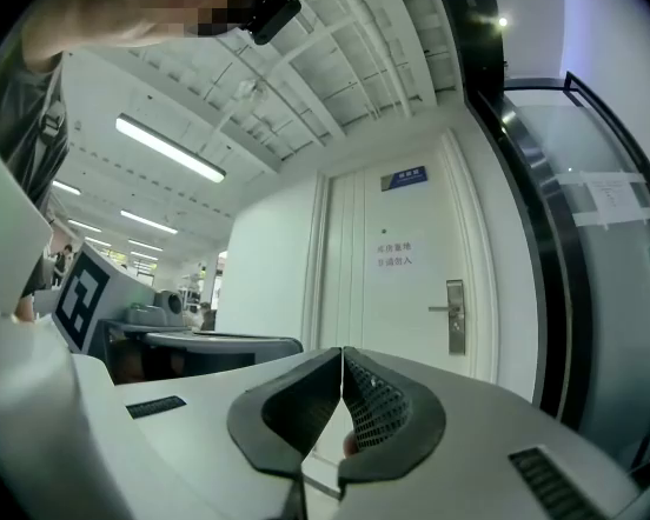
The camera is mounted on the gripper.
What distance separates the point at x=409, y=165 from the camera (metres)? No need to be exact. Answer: About 1.00 m from the camera.
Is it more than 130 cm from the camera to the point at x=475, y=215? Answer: no
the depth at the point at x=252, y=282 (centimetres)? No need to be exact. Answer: That's 146 cm.
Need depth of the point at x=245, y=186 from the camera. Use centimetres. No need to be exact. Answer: The depth is 235 cm.
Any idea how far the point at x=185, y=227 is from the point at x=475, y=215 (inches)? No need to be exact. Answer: My estimate is 178 in.
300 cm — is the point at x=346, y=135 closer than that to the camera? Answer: yes
